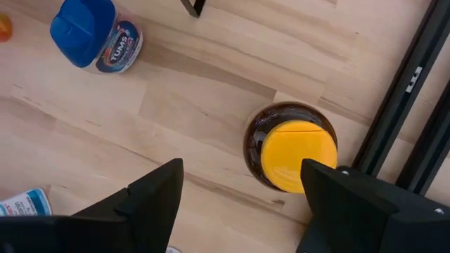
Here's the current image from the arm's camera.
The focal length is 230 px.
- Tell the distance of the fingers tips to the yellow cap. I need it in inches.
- 2.0 inches
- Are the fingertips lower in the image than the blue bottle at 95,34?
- yes
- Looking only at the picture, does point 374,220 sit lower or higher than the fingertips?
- lower
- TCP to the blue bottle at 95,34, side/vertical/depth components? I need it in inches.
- left by 4.9 inches / up by 2.5 inches / forward by 4.9 inches
